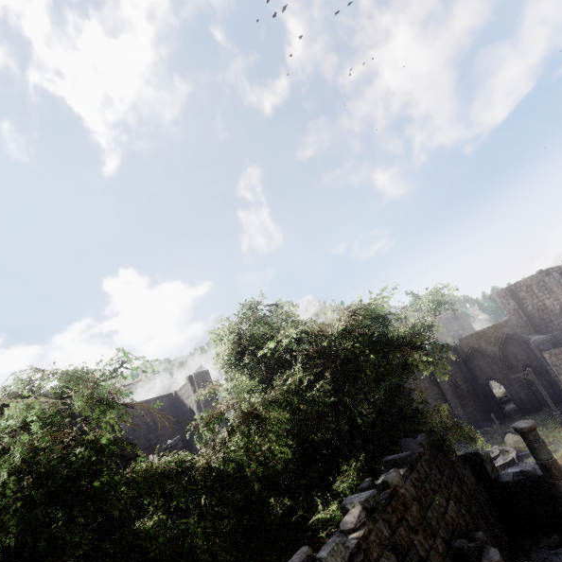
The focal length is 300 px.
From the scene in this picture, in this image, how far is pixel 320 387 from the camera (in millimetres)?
8916

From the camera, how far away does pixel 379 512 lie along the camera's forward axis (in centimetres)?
615

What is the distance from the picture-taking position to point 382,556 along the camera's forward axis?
5.56 metres

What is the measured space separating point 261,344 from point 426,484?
6068mm

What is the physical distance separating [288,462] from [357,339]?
5.18 metres

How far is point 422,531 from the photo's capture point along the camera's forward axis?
6861 millimetres

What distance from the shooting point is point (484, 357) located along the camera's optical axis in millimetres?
37496

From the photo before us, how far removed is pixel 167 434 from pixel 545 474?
2408 cm

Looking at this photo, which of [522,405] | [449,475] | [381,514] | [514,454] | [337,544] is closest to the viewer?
[337,544]

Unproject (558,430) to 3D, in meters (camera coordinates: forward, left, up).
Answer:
(23.84, -21.65, -11.79)

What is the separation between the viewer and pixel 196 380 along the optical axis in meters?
23.0

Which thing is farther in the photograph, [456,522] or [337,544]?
[456,522]

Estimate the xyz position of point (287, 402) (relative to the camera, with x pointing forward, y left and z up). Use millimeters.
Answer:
(8590, -164, -3473)

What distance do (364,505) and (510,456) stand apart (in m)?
22.4

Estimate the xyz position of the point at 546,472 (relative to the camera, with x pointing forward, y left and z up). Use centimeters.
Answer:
(878, -762, -554)

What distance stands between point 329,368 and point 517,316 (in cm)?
3795

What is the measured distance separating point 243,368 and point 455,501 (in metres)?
7.41

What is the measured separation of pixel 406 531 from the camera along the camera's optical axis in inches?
254

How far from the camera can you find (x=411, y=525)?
6.67 meters

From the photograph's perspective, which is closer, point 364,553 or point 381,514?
point 364,553

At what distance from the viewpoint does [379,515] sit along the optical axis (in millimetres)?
6118

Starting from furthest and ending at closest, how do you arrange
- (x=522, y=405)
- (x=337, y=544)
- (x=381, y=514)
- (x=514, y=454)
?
(x=522, y=405)
(x=514, y=454)
(x=381, y=514)
(x=337, y=544)
